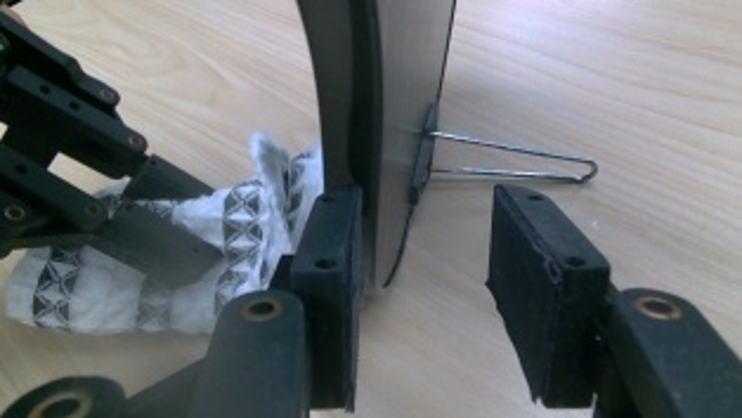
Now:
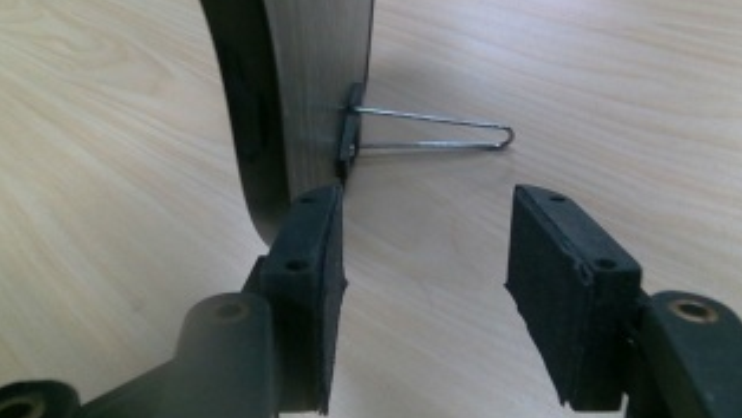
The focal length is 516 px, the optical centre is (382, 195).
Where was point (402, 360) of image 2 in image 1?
[483, 404]
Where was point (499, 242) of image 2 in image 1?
hidden
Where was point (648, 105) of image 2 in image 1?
[740, 133]
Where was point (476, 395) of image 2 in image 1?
out of view
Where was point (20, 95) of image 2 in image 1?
hidden
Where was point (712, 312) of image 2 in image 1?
on the gripper
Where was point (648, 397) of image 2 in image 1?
on the gripper
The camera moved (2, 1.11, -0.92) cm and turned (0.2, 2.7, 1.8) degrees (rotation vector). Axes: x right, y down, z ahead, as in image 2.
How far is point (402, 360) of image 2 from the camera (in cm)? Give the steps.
Match in image 1: (483, 404)
Lens distortion: small
With the camera's turn undone = (483, 404) rotated by (-0.2, -2.7, -1.8) degrees = (465, 401)
Parallax in x = 465 - 402 = 63 px
Pixels from centre = 465 - 382 = 83 px
Depth = (focal length × move right - pixels from centre × move ahead) / parallax = (516 × 2 - 83 × (-0.92)) / 63 = (1032 - (-76.36)) / 63 = 1108.36 / 63 = 17.6 cm
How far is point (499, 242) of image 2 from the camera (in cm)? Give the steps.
Match in image 1: hidden, so can't triangulate
Estimated depth ≈ 20.3 cm
